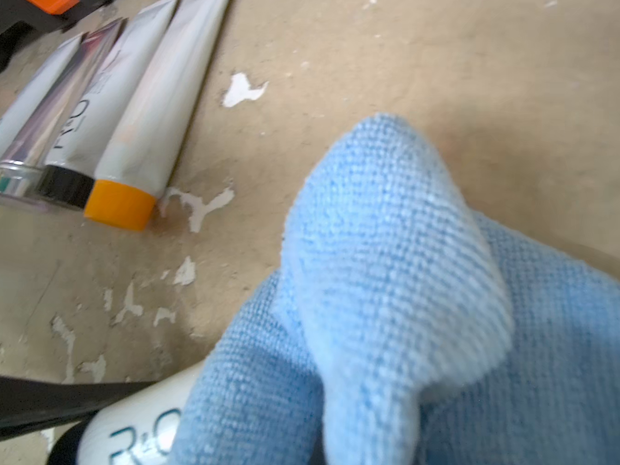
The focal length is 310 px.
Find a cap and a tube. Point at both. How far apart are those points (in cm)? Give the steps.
Cap: at (119, 204), depth ≈ 16.0 cm
Tube: at (137, 161), depth ≈ 16.3 cm
Offset across the image ≈ 2.2 cm
Depth offset = 16.3 - 16.0 = 0.3 cm
Straight-line distance = sqrt(offset across the image^2 + depth offset^2) = sqrt(2.2^2 + 0.3^2) = 2.2 cm
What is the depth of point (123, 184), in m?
0.16
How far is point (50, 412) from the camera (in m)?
0.11
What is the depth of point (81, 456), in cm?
10.5
